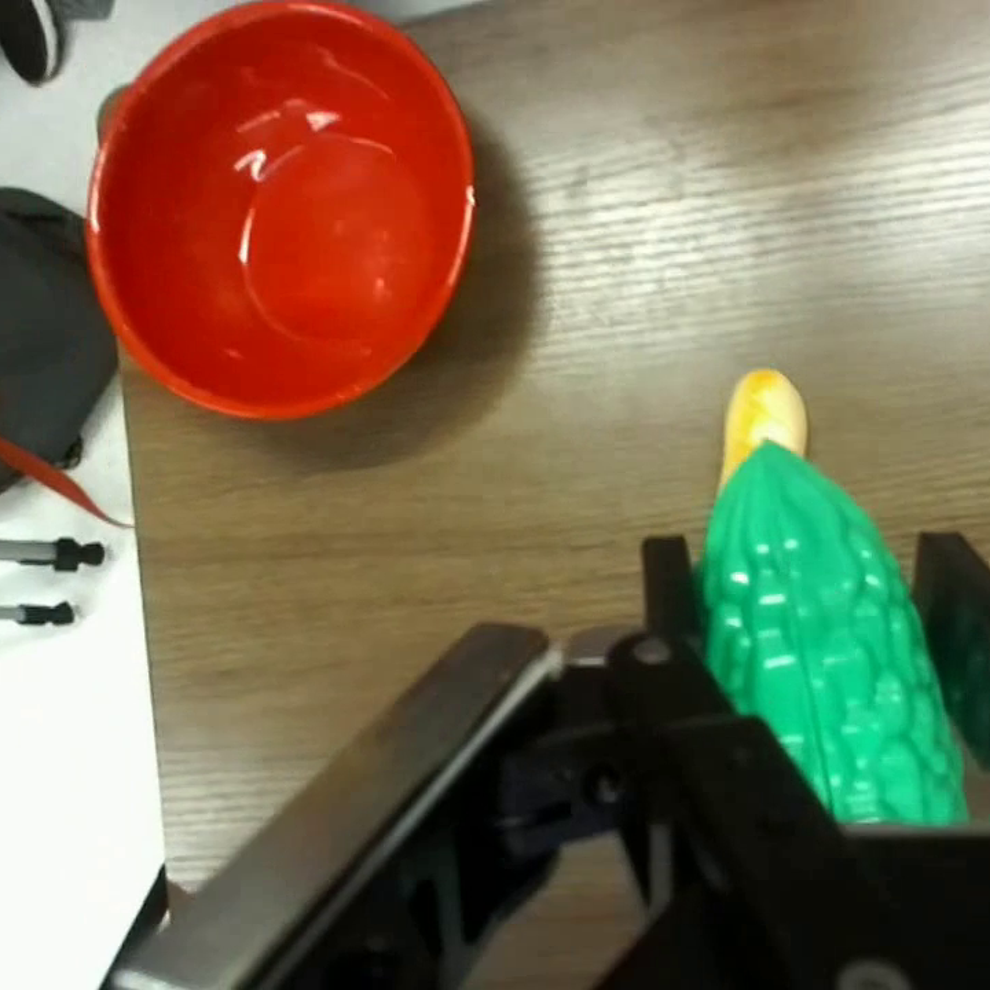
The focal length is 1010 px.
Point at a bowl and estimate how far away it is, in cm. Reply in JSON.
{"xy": [279, 197], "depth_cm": 42.3}
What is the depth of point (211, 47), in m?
0.385
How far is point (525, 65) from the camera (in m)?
0.417
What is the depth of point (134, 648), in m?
1.178
